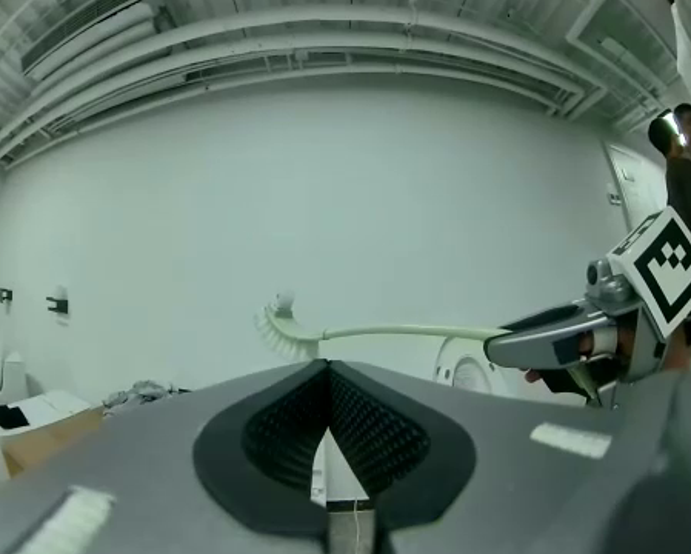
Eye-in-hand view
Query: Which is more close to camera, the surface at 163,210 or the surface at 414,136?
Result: the surface at 163,210
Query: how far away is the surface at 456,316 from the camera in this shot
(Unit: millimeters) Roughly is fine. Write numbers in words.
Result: one thousand ninety-seven millimetres
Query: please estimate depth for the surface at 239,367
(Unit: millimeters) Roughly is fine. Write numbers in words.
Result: nine hundred eighty-seven millimetres
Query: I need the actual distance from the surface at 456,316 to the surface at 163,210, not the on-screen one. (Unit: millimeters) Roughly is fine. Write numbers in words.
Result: one thousand six hundred twenty-four millimetres
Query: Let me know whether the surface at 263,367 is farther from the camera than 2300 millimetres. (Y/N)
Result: N
